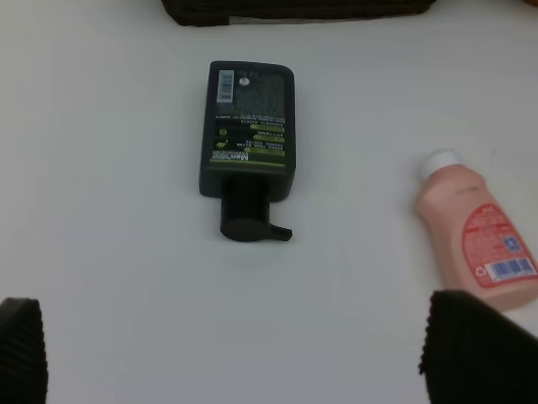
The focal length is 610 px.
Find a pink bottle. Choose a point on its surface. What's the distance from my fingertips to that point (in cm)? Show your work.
Where the fingertips would meet: at (234, 314), depth ≈ 12.4 cm
Pink bottle: at (487, 261), depth ≈ 37.4 cm
Ahead = object depth − fingertip depth = 37.4 − 12.4 = 25.0 cm
Right of the fingertips ≈ 15.9 cm
Down from the fingertips ≈ 2.8 cm
Distance = √(ahead² + right² + down²) = √(25.0² + 15.9² + 2.8²) = 29.8 cm
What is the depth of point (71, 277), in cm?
39.0
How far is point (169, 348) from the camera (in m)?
0.37
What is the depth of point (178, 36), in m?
0.52
